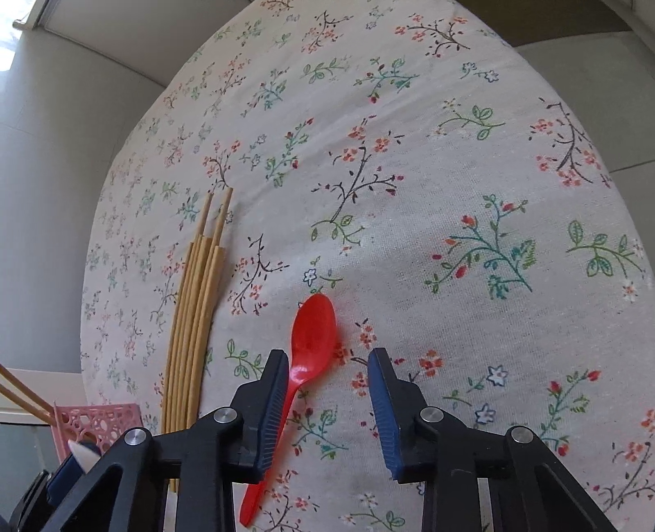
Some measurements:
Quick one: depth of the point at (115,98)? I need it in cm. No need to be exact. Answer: ~56 centimetres
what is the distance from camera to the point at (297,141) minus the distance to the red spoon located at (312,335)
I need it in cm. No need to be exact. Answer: ~4 centimetres
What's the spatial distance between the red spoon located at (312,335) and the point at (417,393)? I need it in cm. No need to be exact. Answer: ~8 centimetres
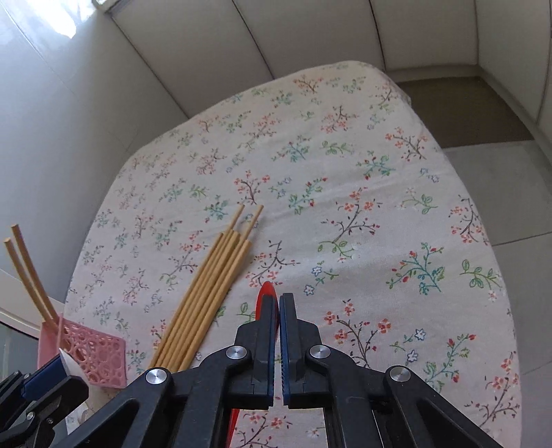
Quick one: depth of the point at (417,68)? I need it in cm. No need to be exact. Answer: ~67 centimetres
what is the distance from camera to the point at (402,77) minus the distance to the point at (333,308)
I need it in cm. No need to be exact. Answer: ~52 centimetres
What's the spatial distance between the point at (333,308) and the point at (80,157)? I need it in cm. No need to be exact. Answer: ~66 centimetres
